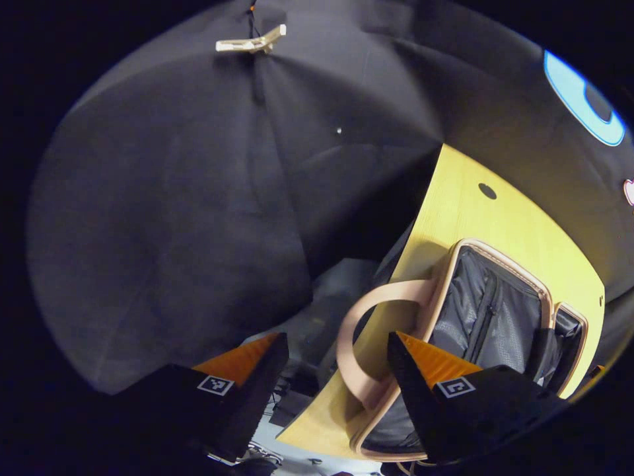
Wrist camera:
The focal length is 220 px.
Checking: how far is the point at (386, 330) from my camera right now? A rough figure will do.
20 centimetres
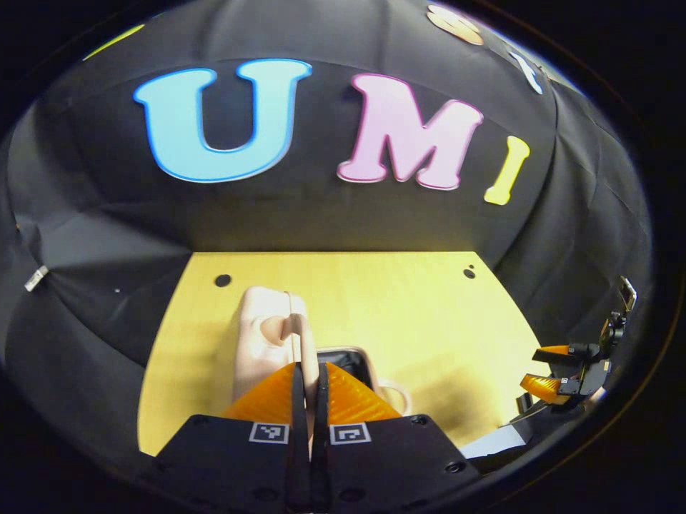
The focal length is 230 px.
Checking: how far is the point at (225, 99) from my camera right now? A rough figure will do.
24 centimetres
